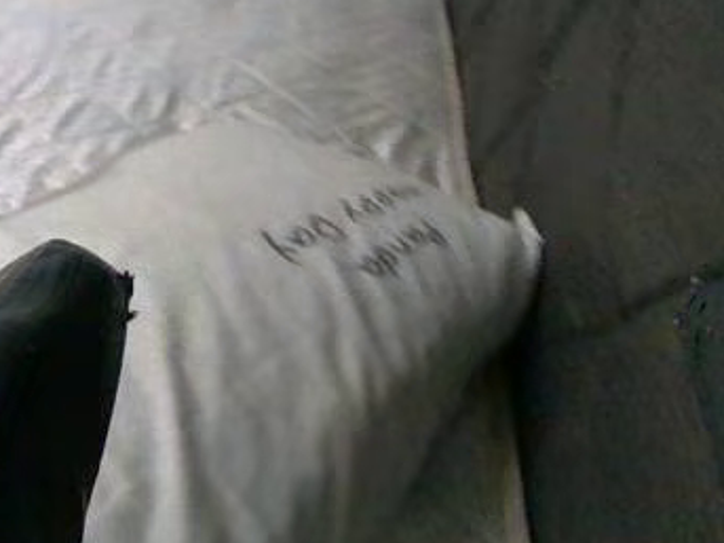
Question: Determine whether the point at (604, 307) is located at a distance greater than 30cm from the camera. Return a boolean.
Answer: True

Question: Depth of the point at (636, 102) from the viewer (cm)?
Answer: Approx. 47.0cm

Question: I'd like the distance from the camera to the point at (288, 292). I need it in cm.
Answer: Approx. 47.3cm

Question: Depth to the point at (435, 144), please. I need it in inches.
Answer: Approx. 36.8in

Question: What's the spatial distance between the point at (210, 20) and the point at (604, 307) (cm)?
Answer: Approx. 78.6cm

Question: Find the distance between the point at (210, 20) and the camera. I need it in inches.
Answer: Approx. 43.6in

